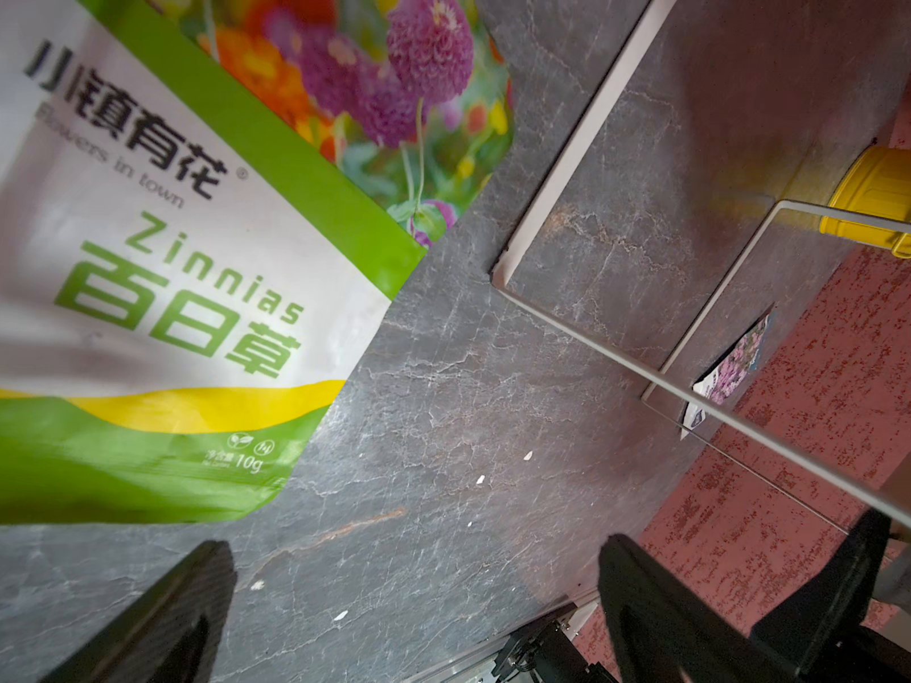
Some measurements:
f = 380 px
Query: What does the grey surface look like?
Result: It has a stone-like pattern with thin, pale, crack-like veins.
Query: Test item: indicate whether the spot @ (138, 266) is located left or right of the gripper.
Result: Left.
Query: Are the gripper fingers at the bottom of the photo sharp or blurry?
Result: Blurry, out of focus
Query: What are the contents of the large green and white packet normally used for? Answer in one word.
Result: Planting
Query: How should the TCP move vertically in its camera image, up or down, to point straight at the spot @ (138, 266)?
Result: Up.
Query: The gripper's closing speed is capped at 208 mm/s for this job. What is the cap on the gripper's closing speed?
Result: 208 mm/s
